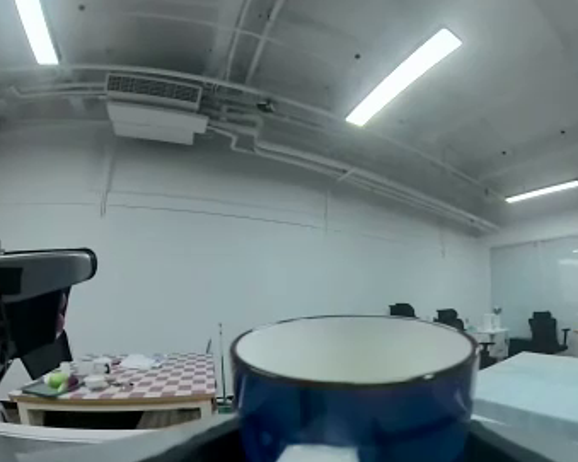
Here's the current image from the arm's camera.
Camera-to-surface at x=384, y=155 range? [meters] Tell me briefly. Looks like 4.21 meters.
Camera-to-surface at x=236, y=275 range? [meters] Tell me briefly. Looks like 3.14 meters.
Camera-to-surface at x=232, y=285 range? [meters] Tell me briefly. Looks like 3.10 meters.
Camera-to-surface at x=387, y=92 range? [meters] Tell me briefly. Looks like 2.01 meters.
